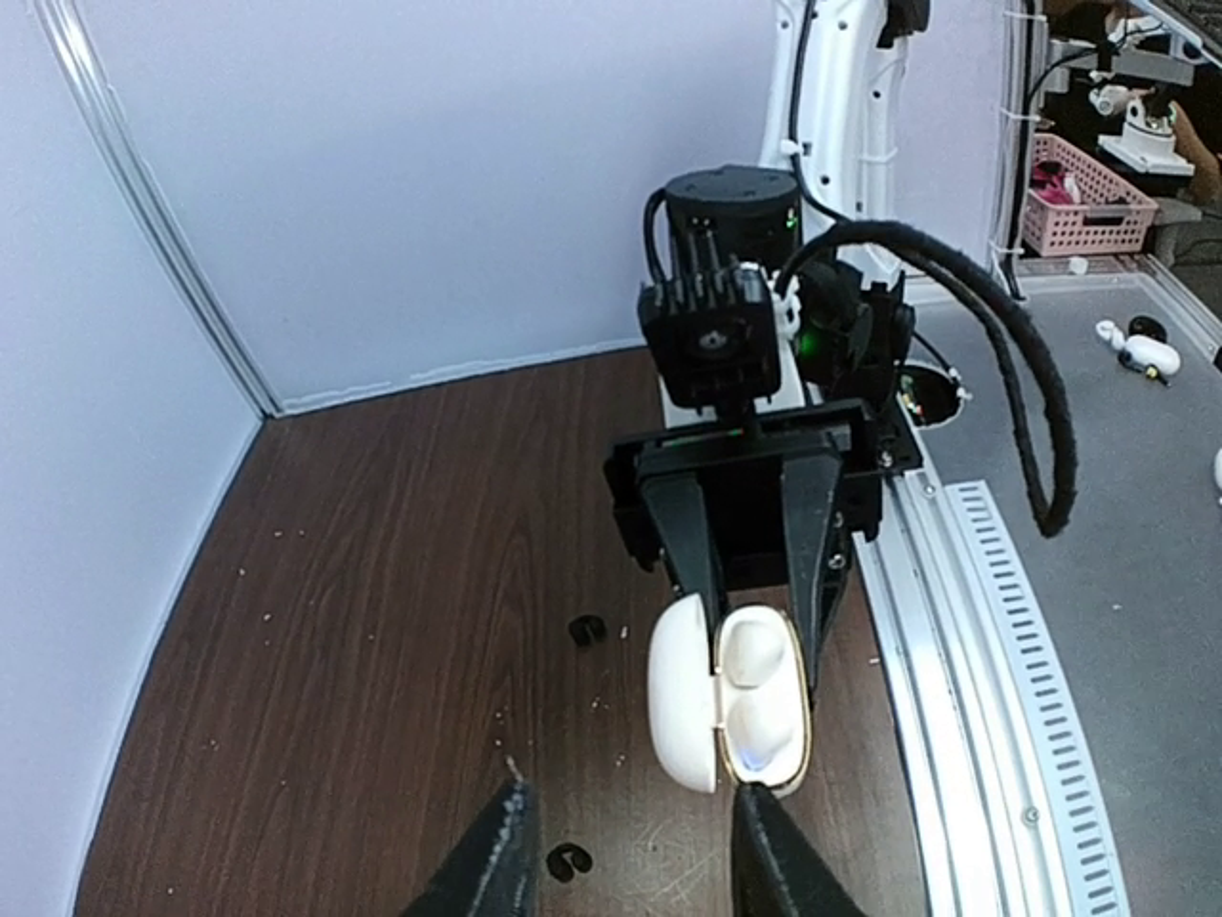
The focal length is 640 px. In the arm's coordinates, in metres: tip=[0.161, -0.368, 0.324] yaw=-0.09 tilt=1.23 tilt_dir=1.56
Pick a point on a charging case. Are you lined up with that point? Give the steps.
Charging case: pixel (736, 707)
Going straight down, the gripper lands: below the picture
Error right in the picture ≈ 0.015 m
Error up in the picture ≈ 0.041 m
Picture right, in the arm's axes = (cos(yaw), sin(yaw)) = (cos(-0.09), sin(-0.09)) = (0.996, -0.090)
Picture up, in the arm's axes = (-sin(yaw), cos(yaw)) = (0.090, 0.996)
Move = error right × picture right + error up × picture up = 0.015 × (0.996, -0.090) + 0.041 × (0.090, 0.996) = (0.019, 0.039) m
New position = tip + move = (0.161, -0.368) + (0.019, 0.039) = (0.180, -0.329) m
Length of the move = √(0.019² + 0.039²) = 0.043 m
Lined up (within 0.02 m)? 0.043 ≥ 0.02, so no
